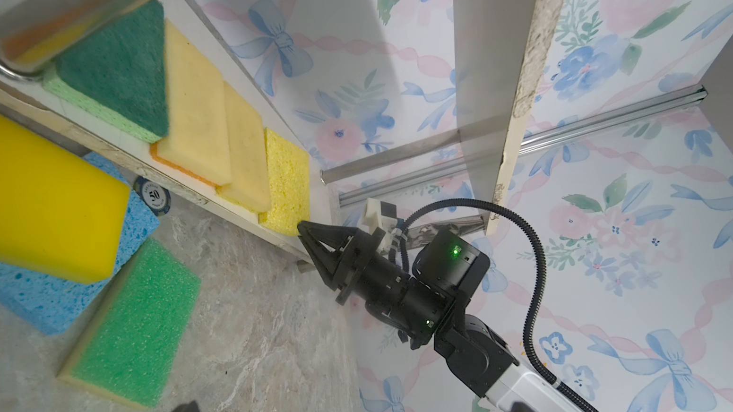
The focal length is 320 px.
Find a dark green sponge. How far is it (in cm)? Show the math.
Position in the image: (121, 359)
Edge pixels: (100, 305), (176, 349)
Apparent size = sqrt((176 - 100)^2 + (349 - 305)^2) = 88 px
Physical size ≈ 7.0 cm
Depth = focal length * physical size / apparent size = 320 * 7.0 / 88 = 25.5 cm
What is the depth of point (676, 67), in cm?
73.4
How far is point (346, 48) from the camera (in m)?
0.597
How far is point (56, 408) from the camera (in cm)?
20.9
